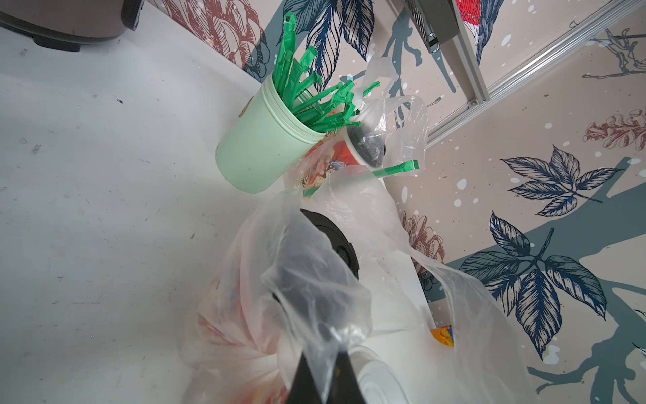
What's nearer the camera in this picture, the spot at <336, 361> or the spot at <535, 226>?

the spot at <336, 361>

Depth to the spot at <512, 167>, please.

658mm

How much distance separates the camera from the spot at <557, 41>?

651mm

